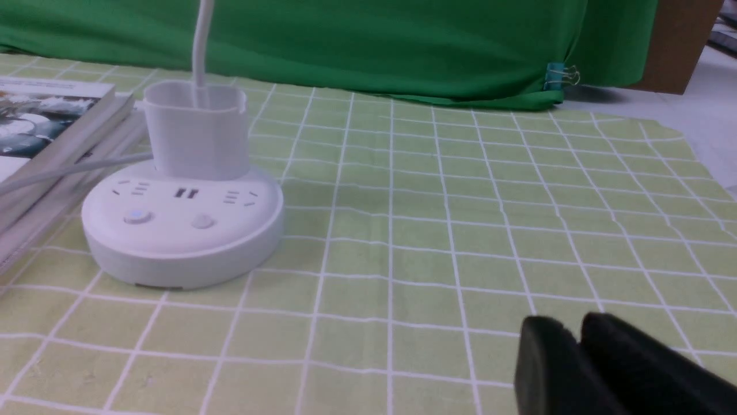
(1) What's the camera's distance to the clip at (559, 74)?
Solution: 59.7 cm.
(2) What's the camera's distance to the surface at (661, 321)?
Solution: 35.3 cm.
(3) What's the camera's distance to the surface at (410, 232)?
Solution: 40.4 cm.
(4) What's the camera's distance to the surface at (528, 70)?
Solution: 59.9 cm.
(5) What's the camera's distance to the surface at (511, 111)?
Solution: 60.8 cm.
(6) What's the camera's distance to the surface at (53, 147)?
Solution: 37.4 cm.
